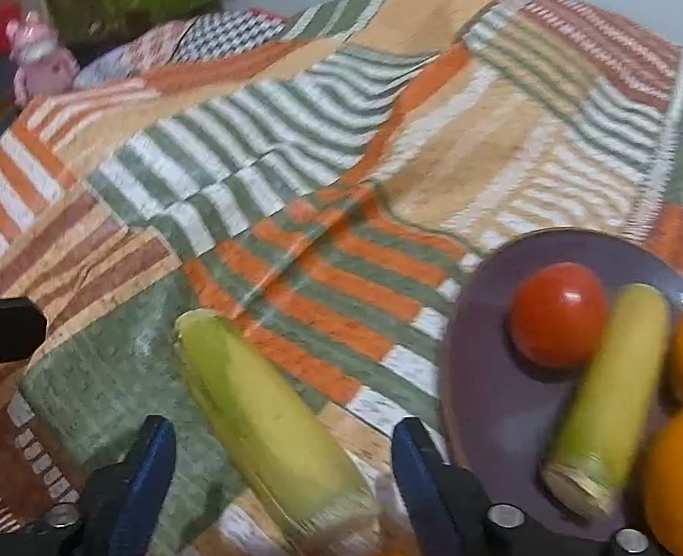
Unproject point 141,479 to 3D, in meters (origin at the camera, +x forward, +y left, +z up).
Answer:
(0.079, 0.040, -0.041)

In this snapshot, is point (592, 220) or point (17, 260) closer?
point (17, 260)

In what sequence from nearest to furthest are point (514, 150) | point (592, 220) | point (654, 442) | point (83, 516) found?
point (83, 516) → point (654, 442) → point (592, 220) → point (514, 150)

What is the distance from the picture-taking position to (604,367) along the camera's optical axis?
0.540 feet

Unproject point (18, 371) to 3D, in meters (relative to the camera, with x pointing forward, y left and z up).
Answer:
(0.178, 0.158, -0.044)

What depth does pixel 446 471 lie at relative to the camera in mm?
88

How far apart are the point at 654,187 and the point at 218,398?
349mm

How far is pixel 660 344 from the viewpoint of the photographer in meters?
0.168

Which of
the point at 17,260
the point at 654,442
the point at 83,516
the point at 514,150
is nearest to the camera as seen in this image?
the point at 83,516

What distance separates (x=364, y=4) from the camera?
0.428 metres

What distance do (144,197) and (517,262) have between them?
0.714ft

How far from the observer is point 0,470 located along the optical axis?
132mm

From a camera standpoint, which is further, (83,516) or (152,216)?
(152,216)

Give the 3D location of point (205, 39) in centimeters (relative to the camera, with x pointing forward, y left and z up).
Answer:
(72.8, 23.4, 44.6)

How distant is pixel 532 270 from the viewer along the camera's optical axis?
22.0cm

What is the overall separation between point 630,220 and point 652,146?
0.106m

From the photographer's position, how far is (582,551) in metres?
0.063

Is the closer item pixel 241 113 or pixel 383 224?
pixel 383 224

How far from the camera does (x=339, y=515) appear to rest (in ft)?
0.416

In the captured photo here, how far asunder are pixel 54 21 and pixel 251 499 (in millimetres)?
1633

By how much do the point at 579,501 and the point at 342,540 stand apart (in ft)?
0.299

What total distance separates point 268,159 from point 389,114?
0.304 ft

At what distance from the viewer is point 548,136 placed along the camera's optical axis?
323 millimetres
